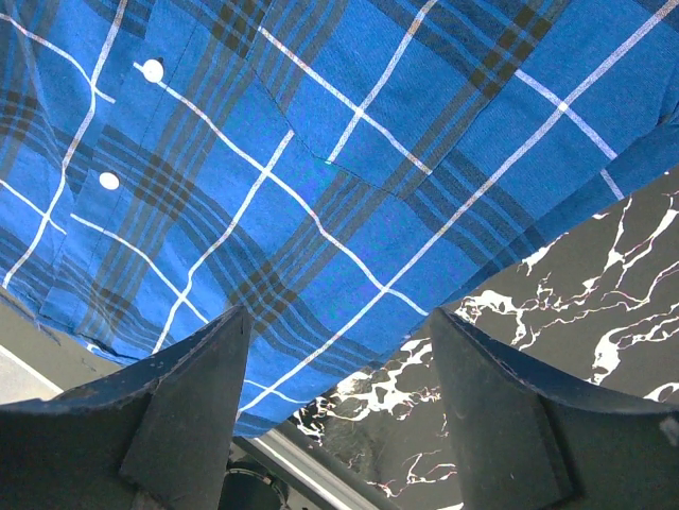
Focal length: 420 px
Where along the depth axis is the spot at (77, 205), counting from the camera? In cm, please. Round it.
30 cm
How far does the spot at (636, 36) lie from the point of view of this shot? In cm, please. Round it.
17 cm
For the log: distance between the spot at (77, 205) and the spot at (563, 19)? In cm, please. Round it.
32 cm
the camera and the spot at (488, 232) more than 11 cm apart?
yep
